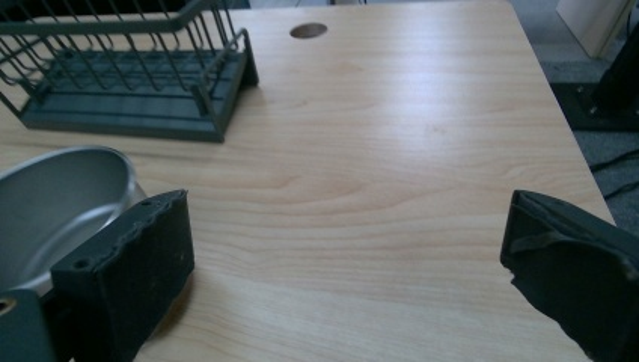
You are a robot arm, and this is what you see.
Please compute the straight-line distance between the point at <158, 314> and the point at <430, 18>. Use inches. Just the number. -> 17.5
In terms of distance to the camera, which is greater: the point at <211, 223> or the point at <158, 314>? -> point at <211, 223>
For this image, determine the depth of the point at <430, 18>. Use inches. Just the number. -> 16.1
Can you tell how far the point at <502, 190> is from the camera? Use inches. Just the number. -> 8.5
What distance separates the point at <211, 223> from the point at <409, 136>? Use inches. Just the number. -> 6.5
the camera and the point at <359, 254> more than 3.9 in apart? -> yes
